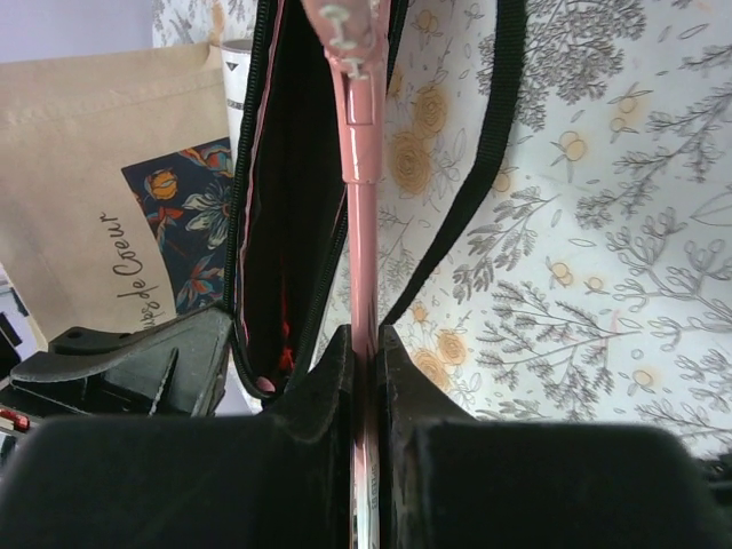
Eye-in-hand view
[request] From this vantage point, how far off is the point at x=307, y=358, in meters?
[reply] About 0.251 meters.
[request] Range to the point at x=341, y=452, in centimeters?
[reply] 9.3 centimeters from the camera.
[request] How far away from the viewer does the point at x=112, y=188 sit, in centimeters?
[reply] About 35.2 centimeters from the camera.
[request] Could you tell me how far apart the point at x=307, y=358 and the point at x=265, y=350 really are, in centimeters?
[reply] Roughly 2.3 centimeters.
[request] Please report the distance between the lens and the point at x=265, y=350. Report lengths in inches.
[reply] About 9.8 inches.
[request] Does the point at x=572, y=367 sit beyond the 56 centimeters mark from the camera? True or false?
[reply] False
